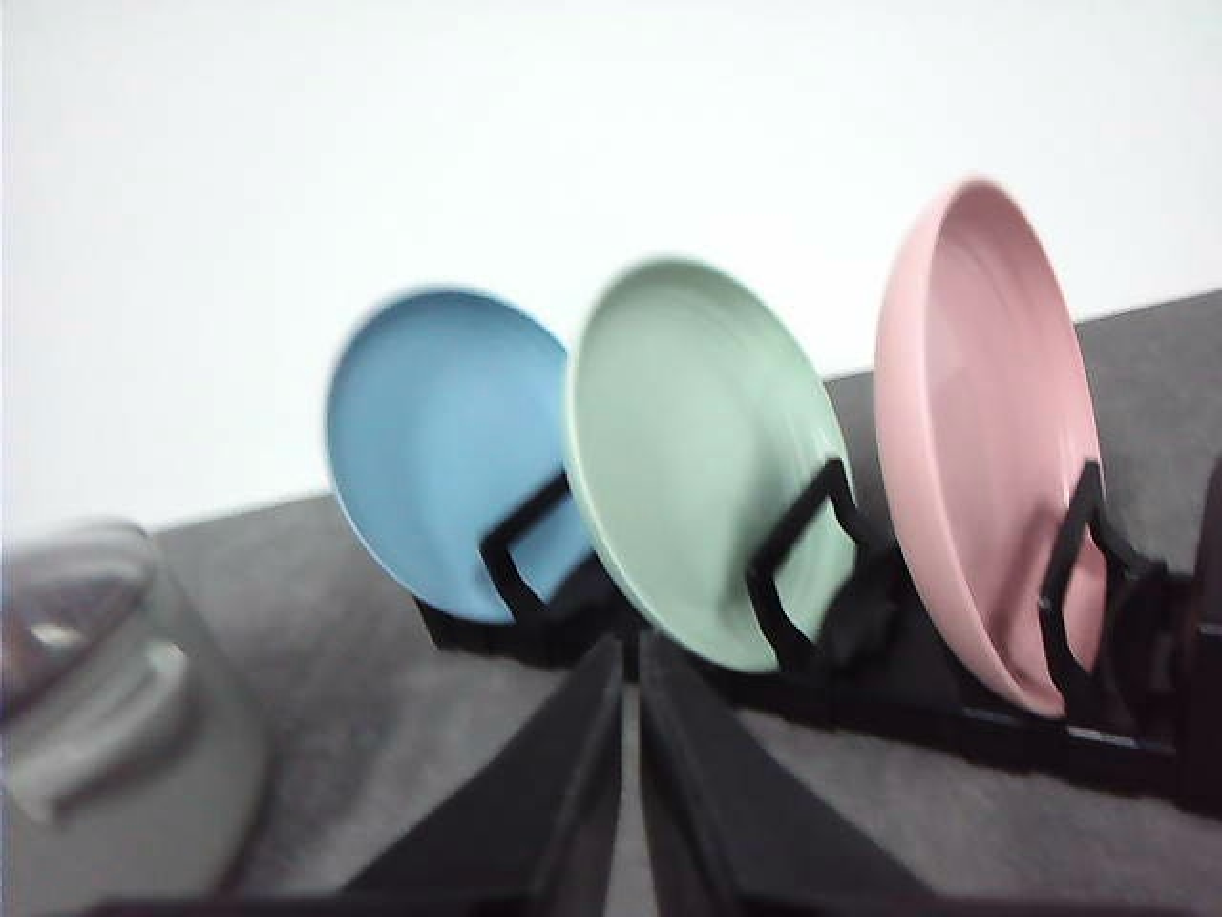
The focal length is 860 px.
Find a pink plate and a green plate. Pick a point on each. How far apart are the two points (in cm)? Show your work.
Pink plate: pixel (982, 392), depth ≈ 37.4 cm
Green plate: pixel (701, 425), depth ≈ 44.3 cm
Gap in the image plane ≈ 11.5 cm
Depth gap = 44.3 − 37.4 = 6.9 cm
Total distance = √(gap in the image plane² + depth gap²) = √(11.5² + 6.9²) = 13.4 cm
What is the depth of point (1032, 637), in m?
0.334
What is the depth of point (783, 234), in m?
0.693
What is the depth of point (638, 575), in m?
0.359
